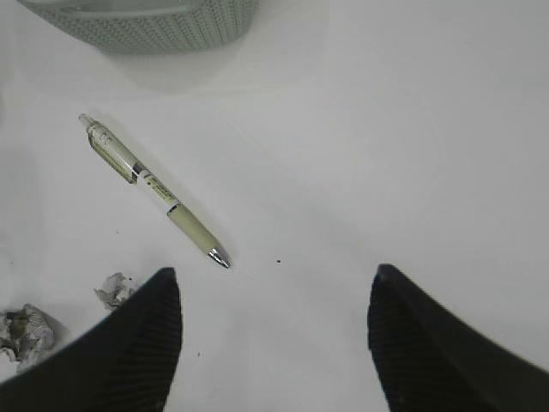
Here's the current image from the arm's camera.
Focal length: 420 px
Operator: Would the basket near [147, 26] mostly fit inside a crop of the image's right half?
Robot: no
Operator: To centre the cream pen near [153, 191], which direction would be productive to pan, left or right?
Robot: left
